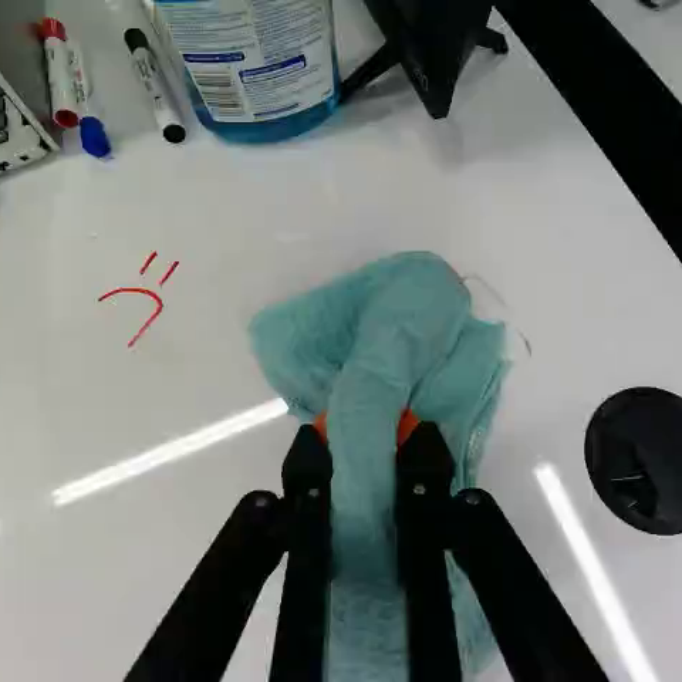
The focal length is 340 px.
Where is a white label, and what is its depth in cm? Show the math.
Location: (257, 64)
Edges: (183, 61), (333, 61)
Apparent size = 333 - 183 = 150 px
Real size: about 9.4 cm
Distance from the camera = focal length * real size / apparent size = 340 * 9.4 / 150 = 21.3 cm
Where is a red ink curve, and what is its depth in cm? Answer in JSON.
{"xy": [159, 304], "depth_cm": 24.1}
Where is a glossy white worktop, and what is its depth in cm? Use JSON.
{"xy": [44, 399], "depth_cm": 22.6}
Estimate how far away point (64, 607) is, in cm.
19.9
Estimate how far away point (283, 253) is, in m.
0.249
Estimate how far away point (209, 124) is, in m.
0.252
